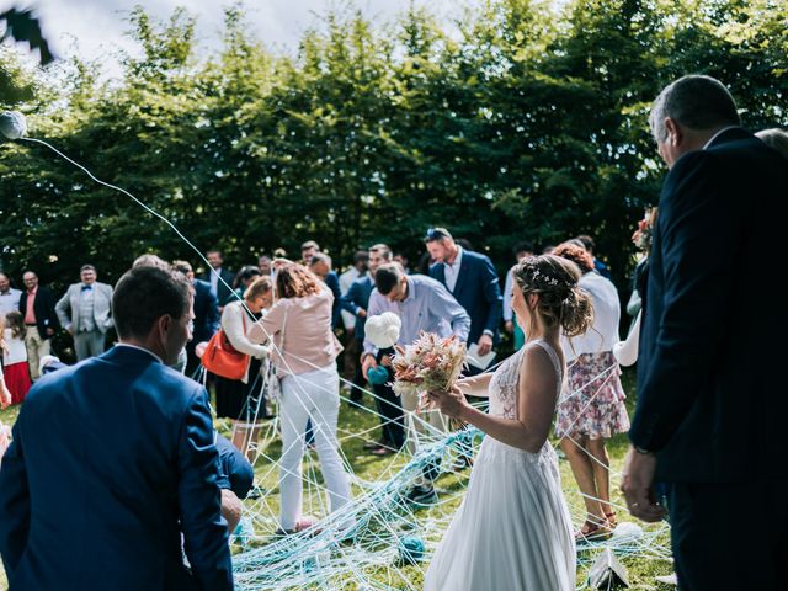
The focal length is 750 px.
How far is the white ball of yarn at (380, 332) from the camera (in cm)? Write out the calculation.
Opposite edges: (384, 312), (384, 349)
Physical span ~ 25.7 cm
Apparent span = 349 - 312 = 37 px
Depth = focal length * physical span / apparent span = 750 * 25.7 / 37 = 520.9 cm
